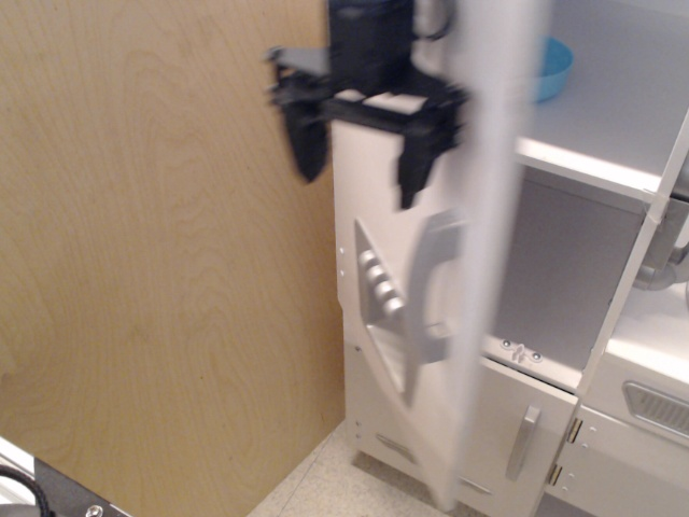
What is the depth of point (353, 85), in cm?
30.7
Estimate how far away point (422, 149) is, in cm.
31.2
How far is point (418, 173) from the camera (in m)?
0.323
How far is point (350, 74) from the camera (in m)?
0.307
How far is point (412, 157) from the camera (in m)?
0.318
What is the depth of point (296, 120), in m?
0.335
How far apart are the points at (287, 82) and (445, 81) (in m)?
0.080
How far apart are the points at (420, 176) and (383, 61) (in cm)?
5.9
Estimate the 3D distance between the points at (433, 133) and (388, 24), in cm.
5.4
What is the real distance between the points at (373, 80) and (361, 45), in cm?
1.7
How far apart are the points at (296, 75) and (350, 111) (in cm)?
3.5
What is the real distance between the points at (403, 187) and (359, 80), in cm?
5.9
